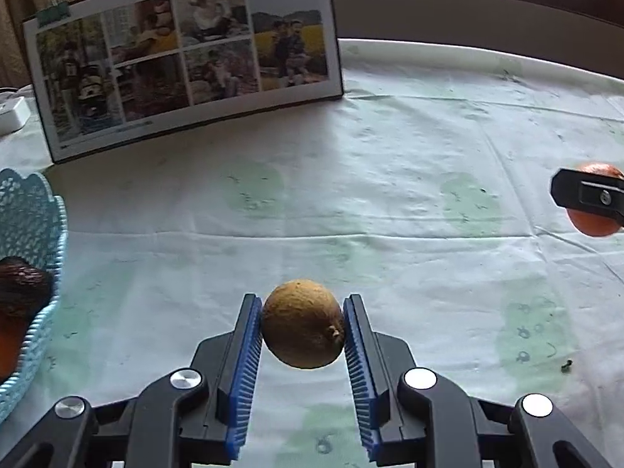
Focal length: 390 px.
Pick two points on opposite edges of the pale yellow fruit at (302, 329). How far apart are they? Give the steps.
Physical size ≈ 2.8 cm
Opposite edges: (302, 279), (302, 368)
Size in the image = 368 − 279 = 89 px
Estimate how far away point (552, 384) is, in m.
0.15
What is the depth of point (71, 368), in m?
0.17
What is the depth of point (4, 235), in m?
0.22
